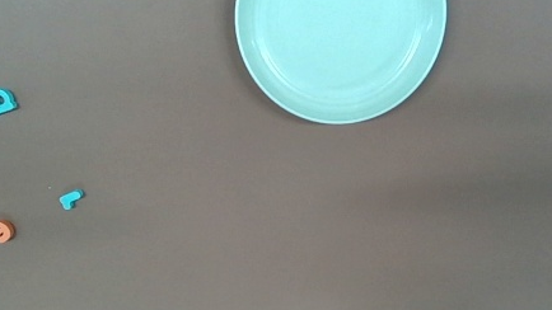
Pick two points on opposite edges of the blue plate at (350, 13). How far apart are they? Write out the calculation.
Physical size ≈ 19.7 cm
Endpoints: (235, 13), (445, 13)
Size in the image = 445 - 235 = 210 px
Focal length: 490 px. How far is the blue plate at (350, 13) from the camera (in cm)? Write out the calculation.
Depth = focal length × physical size / size in the image = 490 × 19.7 / 210 = 46.0 cm
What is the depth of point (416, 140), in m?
0.526
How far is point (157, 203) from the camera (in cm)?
55.6
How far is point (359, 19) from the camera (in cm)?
48.1
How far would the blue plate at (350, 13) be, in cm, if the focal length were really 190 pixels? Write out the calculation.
Depth = focal length × physical size / size in the image = 190 × 19.7 / 210 = 17.8 cm
